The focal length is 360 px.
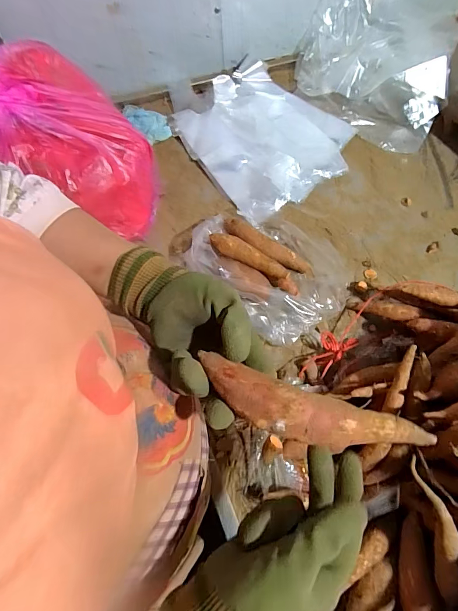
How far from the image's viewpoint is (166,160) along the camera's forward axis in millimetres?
662

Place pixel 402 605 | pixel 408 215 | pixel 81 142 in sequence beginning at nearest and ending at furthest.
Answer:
pixel 402 605 → pixel 81 142 → pixel 408 215

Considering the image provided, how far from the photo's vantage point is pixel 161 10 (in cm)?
59.9

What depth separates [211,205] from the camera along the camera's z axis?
61.4 centimetres

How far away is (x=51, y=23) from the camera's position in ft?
1.96

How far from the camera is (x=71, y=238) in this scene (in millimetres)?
360

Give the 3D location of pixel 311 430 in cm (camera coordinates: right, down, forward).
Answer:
(6.3, 9.0, 26.9)

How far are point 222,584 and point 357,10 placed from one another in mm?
925

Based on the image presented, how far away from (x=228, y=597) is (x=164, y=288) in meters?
0.23

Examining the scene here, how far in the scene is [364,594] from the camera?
38.8 centimetres

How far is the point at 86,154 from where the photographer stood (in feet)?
1.60

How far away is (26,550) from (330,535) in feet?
0.58

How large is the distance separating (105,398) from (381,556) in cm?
35.7

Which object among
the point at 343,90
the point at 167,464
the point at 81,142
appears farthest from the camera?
the point at 343,90

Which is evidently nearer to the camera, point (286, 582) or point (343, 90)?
point (286, 582)

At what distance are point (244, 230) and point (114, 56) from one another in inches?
16.72

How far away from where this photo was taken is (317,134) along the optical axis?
64.3 cm

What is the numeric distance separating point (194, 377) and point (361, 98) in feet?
2.18

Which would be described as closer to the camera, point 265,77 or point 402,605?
point 402,605

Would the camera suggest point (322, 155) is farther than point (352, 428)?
Yes

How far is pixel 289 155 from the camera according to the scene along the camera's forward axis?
61.4 cm

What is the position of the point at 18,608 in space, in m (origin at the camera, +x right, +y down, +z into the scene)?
(-0.087, 0.127, 0.179)

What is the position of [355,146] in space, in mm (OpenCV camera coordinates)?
(247, -312, 641)
